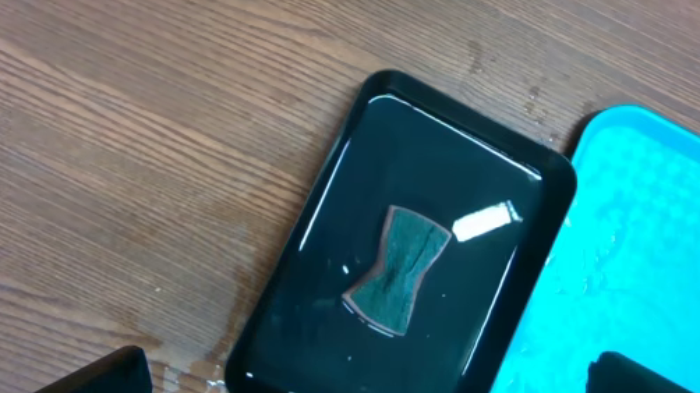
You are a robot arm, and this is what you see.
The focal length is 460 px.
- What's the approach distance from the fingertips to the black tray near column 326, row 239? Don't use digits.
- twenty-five centimetres
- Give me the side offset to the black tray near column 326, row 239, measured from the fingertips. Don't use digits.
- four centimetres to the left
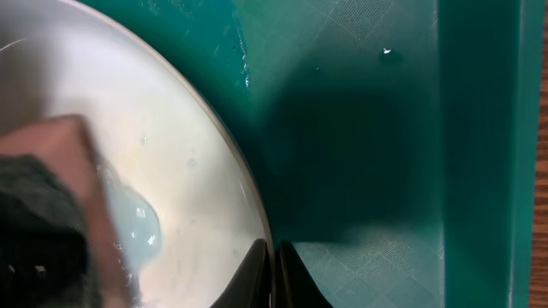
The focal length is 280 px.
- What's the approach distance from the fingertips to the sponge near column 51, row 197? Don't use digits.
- two centimetres
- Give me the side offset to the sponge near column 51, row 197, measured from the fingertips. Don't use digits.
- nine centimetres to the left
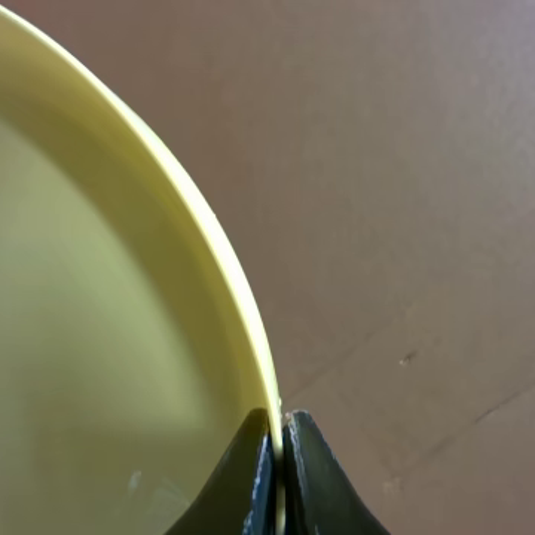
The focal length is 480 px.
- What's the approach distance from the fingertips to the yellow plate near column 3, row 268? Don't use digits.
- five centimetres
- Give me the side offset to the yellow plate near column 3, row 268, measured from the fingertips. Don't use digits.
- eight centimetres to the left
